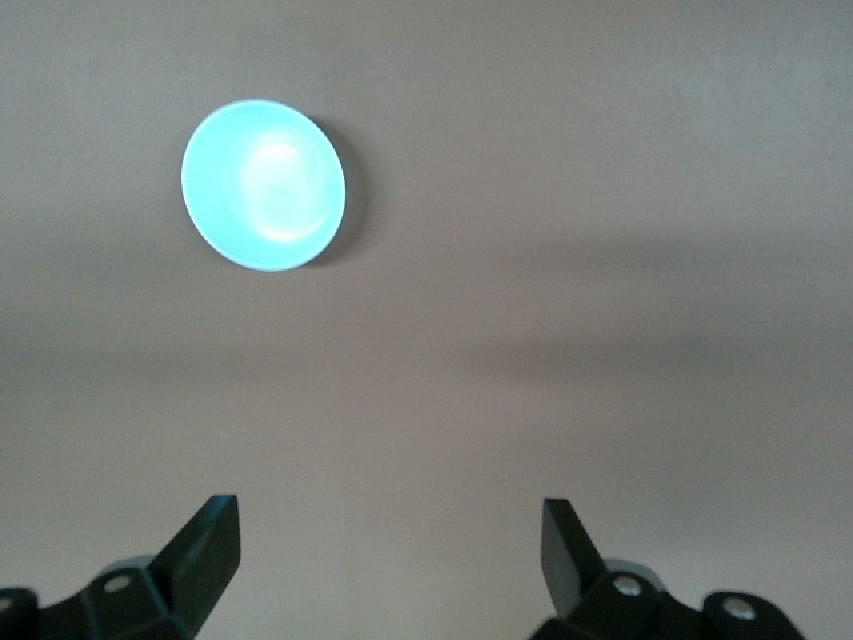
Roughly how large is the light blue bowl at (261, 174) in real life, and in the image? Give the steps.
Real size ~ 12.1 cm
Edge pixels: (263, 100), (263, 270)
Apparent size = 270 - 100 = 170 px
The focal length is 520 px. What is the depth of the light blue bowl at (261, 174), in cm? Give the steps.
Distance from the camera = focal length * real size / apparent size = 520 * 12.1 / 170 = 37.0 cm
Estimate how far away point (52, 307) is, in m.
0.448
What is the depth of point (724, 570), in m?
0.524
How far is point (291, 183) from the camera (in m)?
0.406
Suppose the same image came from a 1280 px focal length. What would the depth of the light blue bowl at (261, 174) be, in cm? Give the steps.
Distance from the camera = focal length * real size / apparent size = 1280 * 12.1 / 170 = 91.1 cm
